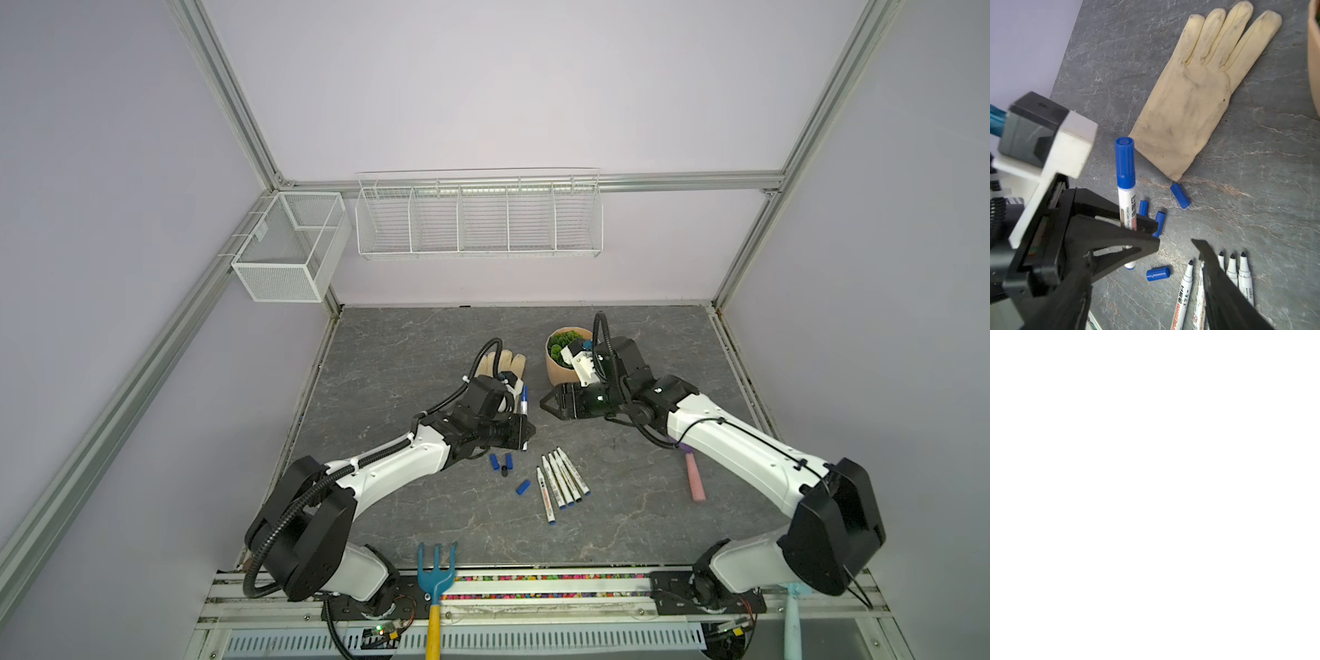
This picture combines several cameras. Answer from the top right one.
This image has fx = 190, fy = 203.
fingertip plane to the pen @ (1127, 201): 5.3 centimeters.
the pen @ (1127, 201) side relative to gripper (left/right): Left.
